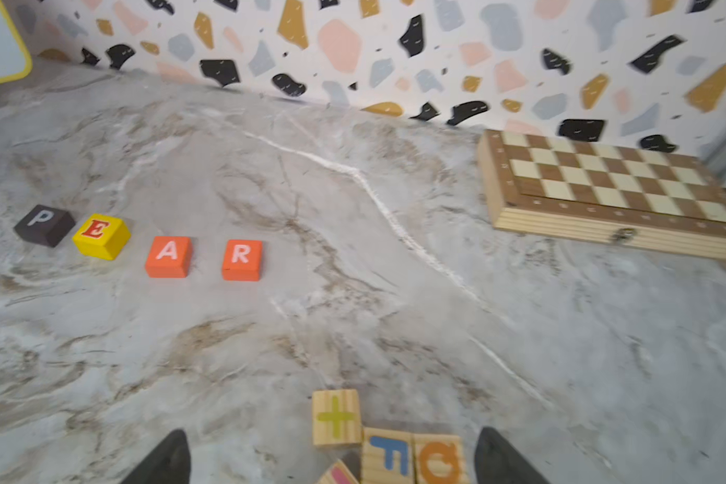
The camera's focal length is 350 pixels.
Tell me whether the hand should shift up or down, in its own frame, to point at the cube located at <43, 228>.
down
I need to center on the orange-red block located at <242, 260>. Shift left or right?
left
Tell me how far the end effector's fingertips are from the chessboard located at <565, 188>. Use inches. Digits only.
13.9
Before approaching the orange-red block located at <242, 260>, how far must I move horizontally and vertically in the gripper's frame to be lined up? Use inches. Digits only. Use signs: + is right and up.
(-3.0, -1.9)
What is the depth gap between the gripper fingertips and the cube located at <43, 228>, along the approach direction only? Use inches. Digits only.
7.9
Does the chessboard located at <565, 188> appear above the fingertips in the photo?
yes
